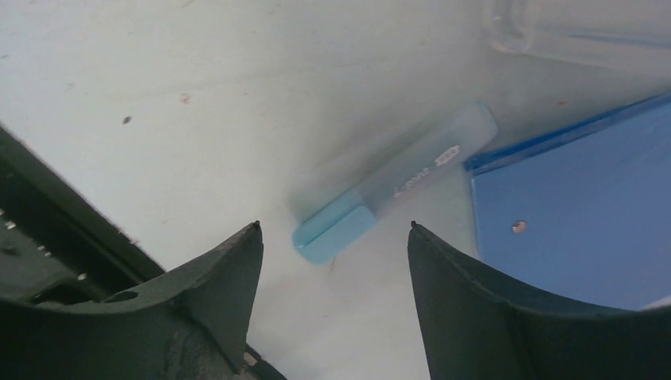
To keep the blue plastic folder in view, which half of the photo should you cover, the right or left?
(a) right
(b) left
b
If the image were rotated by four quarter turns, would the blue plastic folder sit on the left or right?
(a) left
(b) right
b
